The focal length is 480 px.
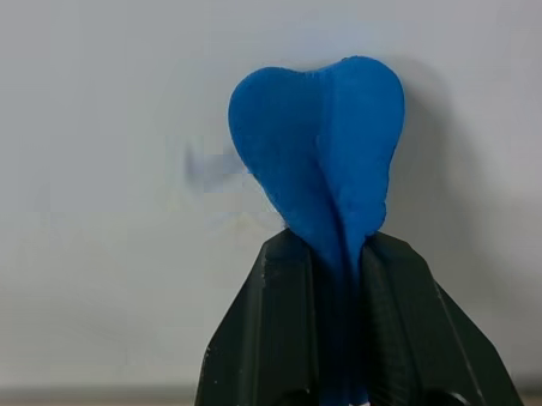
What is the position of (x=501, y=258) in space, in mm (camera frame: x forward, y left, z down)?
(123, -60, 14)

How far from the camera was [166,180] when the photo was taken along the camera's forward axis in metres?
0.120

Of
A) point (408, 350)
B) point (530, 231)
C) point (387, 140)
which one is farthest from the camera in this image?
point (530, 231)

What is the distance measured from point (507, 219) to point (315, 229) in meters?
0.057

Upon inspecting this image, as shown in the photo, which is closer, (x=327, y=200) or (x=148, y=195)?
(x=327, y=200)

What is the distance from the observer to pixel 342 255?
88 millimetres

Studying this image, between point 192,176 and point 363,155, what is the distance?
46mm

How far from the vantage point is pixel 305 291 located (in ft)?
0.233

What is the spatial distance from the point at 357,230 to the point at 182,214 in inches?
2.16

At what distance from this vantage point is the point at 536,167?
0.349 feet

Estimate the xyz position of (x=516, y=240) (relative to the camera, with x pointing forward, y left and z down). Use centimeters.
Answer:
(11.9, -6.2, 0.9)

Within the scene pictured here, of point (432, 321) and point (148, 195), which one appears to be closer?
point (432, 321)

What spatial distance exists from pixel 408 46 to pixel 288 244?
0.048m

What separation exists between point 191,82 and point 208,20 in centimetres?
1.4

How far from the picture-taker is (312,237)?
0.287 feet

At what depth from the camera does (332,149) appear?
0.093 m

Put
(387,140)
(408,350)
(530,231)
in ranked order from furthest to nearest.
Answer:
(530,231) → (387,140) → (408,350)

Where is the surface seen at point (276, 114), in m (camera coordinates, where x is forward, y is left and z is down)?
(0.093, -0.001, -0.017)

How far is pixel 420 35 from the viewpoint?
9.4 cm

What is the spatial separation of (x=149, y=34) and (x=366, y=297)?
2.71 inches

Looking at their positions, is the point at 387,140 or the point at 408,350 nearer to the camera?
the point at 408,350

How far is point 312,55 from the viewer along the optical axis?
0.099 meters

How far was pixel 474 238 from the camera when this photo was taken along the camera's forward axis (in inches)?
4.74
